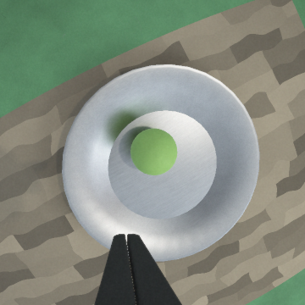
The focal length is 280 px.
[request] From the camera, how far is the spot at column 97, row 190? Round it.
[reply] I'd say 0.25 m.
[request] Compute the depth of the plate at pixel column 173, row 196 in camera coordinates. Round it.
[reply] It's 0.27 m away.
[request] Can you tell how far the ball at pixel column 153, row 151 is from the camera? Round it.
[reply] I'd say 0.22 m.
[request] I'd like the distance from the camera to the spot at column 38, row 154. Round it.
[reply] 0.24 m.
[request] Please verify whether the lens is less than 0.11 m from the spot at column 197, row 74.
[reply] no
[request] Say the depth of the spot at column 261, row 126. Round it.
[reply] 0.28 m.
